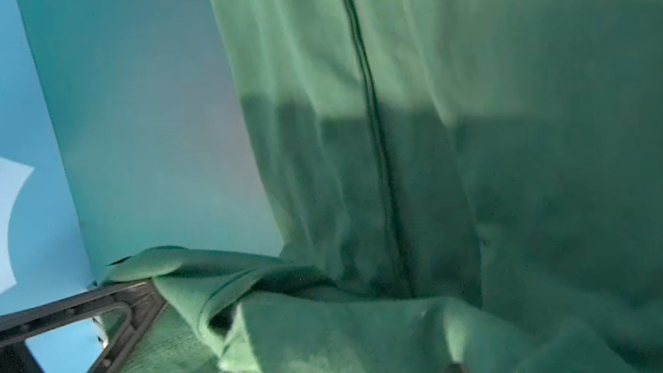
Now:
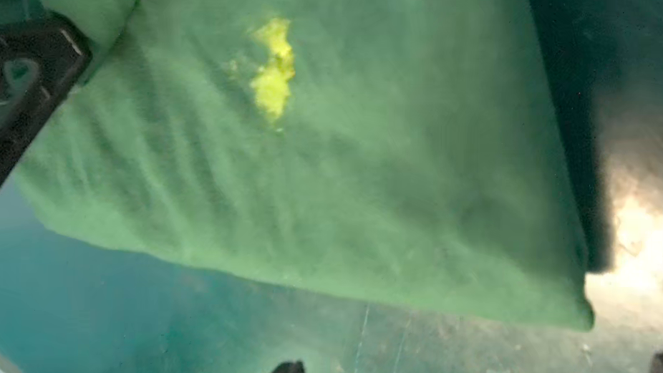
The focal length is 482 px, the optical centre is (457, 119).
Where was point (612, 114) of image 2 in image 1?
out of view
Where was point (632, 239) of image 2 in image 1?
out of view
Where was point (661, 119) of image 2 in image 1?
out of view
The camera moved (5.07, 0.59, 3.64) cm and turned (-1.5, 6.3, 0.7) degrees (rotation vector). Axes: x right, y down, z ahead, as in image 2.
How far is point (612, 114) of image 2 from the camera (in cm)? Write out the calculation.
Match in image 1: out of view, so can't triangulate
Depth ≈ 10.4 cm
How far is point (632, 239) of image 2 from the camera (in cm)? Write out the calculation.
Match in image 1: out of view, so can't triangulate
Depth ≈ 10.9 cm
